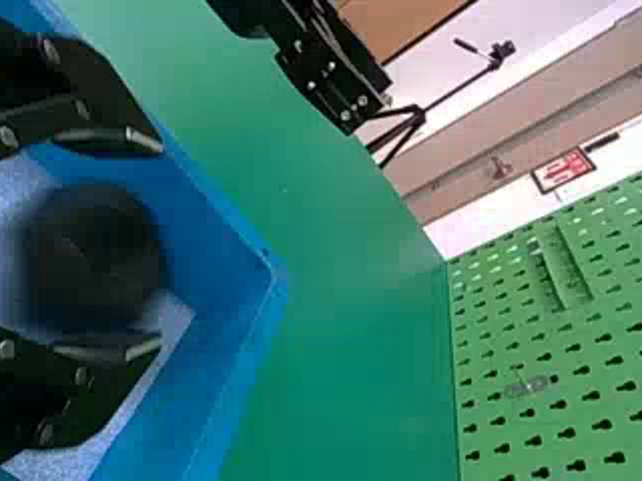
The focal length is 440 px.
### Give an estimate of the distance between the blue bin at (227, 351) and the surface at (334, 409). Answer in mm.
Roughly 251 mm in a straight line.

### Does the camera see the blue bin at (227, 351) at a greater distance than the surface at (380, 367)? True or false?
False

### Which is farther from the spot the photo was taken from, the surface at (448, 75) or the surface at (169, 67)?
Looks like the surface at (448, 75).

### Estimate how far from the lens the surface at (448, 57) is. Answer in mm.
Approximately 2131 mm.

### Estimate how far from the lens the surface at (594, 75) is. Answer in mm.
The surface at (594, 75) sits about 1565 mm away.

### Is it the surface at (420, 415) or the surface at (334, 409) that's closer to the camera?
I'd say the surface at (334, 409).

